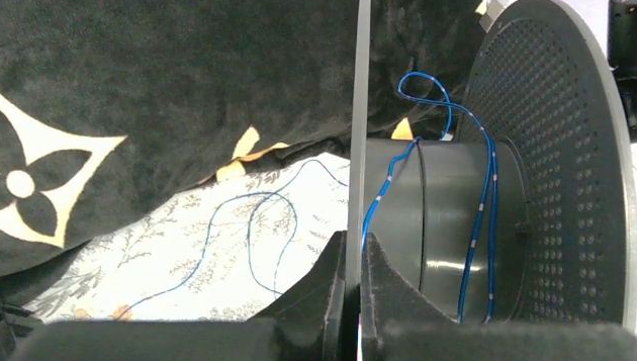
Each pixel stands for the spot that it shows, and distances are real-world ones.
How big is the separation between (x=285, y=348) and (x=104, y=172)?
0.390 meters

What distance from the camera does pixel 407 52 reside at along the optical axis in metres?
0.468

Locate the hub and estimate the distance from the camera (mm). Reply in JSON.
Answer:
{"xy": [438, 224], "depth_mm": 154}

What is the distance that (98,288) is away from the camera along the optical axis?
461mm

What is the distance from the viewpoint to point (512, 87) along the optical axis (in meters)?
0.167

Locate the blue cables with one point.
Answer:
[494,210]

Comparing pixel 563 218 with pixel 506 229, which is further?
pixel 506 229

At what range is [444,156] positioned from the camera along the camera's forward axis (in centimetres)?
16.7

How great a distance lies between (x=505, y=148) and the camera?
167mm

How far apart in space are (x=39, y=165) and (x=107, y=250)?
14.2cm

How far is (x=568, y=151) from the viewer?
121mm

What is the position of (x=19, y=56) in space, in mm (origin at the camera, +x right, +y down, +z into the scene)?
(-213, -89, 334)

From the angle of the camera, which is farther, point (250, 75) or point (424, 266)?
point (250, 75)

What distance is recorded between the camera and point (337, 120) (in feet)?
1.612

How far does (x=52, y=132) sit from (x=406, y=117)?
0.376 metres

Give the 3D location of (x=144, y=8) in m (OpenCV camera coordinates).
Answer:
(-0.133, -0.132, 0.348)

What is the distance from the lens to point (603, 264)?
0.100 m

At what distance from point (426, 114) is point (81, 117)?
1.243 ft
